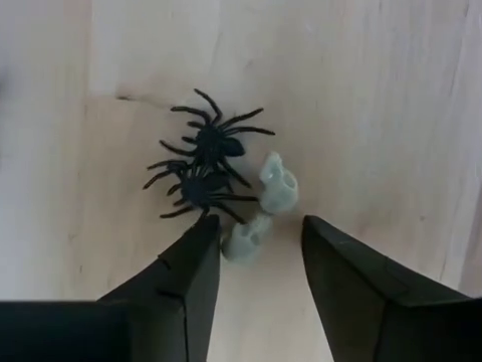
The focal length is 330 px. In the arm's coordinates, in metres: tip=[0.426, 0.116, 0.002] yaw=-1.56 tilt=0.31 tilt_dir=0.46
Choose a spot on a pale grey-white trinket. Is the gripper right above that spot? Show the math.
Pale grey-white trinket: at (246, 239)
Spot straight below the gripper: (269, 233)
Error right in the picture ~ -0.008 m
Error up in the picture ~ -0.001 m
Picture right, in the arm's axes = (cos(yaw), sin(yaw)) = (cos(-1.56), sin(-1.56)) = (0.011, -1.000)
Picture up, in the arm's axes = (-sin(yaw), cos(yaw)) = (1.000, 0.011)
Move = error right * picture right + error up * picture up = -0.008 * (0.011, -1.000) + (-0.001) * (1.000, 0.011) = (-0.001, 0.008) m
Goal = tip + move = (0.426, 0.116) + (-0.001, 0.008) = (0.425, 0.124) m
Length of the move = sqrt((-0.001)**2 + 0.008**2) = 0.008 m
Lined up (within 0.02 m)? 0.008 < 0.02, so yes
